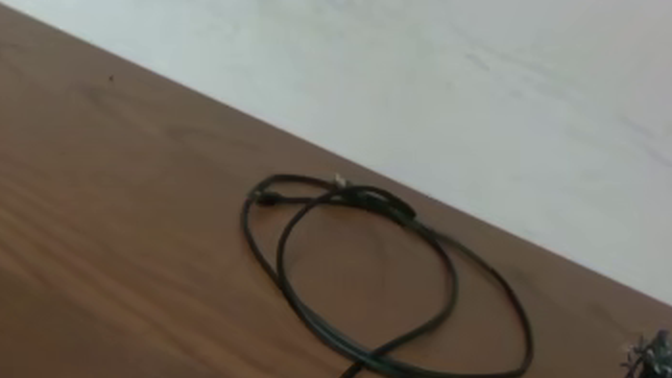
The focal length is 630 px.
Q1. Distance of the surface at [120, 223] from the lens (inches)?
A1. Around 16.1 inches

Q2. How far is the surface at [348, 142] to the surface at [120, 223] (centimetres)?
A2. Around 28.2 centimetres

